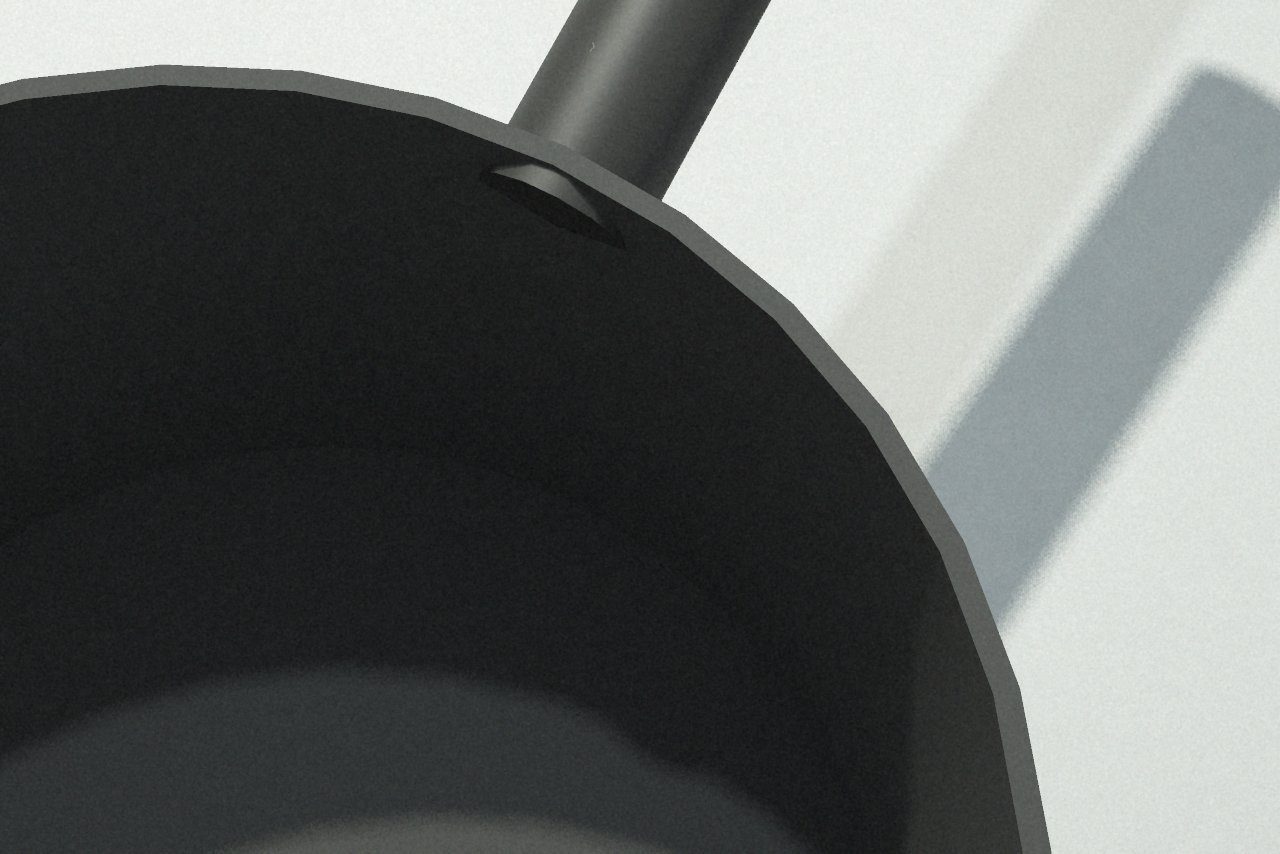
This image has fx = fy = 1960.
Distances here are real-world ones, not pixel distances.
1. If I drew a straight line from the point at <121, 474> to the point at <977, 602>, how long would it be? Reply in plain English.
My estimate is 0.177 metres.
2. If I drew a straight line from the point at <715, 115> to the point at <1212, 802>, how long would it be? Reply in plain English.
My estimate is 0.154 metres.
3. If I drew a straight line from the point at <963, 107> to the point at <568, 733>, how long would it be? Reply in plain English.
My estimate is 0.142 metres.
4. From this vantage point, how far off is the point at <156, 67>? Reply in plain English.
0.244 metres, roughly.
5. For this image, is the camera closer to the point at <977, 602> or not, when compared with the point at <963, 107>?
Yes.
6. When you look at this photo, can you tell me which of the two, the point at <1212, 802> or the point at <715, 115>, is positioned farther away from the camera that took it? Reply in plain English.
The point at <715, 115> is further.
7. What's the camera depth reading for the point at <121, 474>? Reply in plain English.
I'd say 0.339 metres.
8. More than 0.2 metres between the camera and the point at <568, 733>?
Yes.
